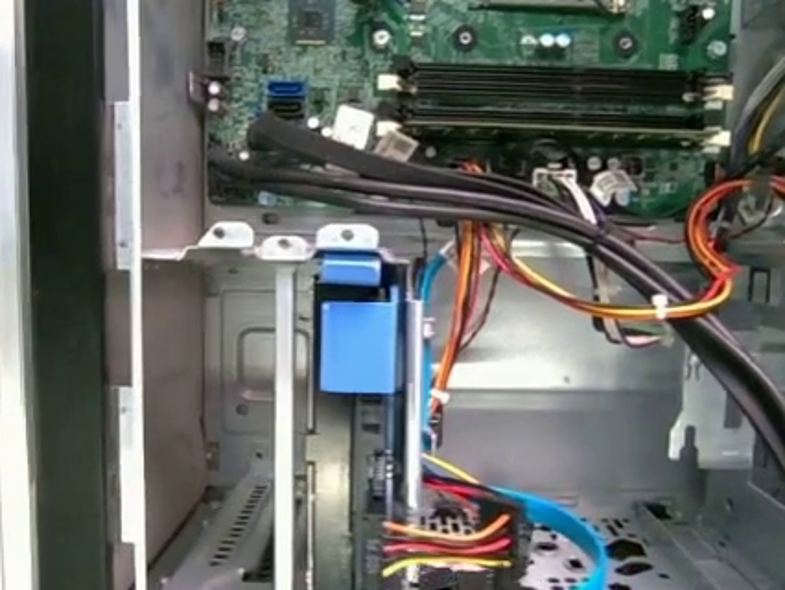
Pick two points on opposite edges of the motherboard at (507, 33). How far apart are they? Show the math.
Physical size ~ 24.3 cm
Edges: (208, 28), (729, 38)
Apparent size = sqrt((729 - 208)**2 + (38 - 28)**2) = 521 px
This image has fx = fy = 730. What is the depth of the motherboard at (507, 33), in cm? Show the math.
Distance from the camera = focal length * physical size / apparent size = 730 * 24.3 / 521 = 34.0 cm
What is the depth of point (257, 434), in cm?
36.5
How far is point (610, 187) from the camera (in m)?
0.33
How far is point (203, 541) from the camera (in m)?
0.28
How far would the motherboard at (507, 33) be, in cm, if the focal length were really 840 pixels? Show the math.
Distance from the camera = focal length * physical size / apparent size = 840 * 24.3 / 521 = 39.2 cm
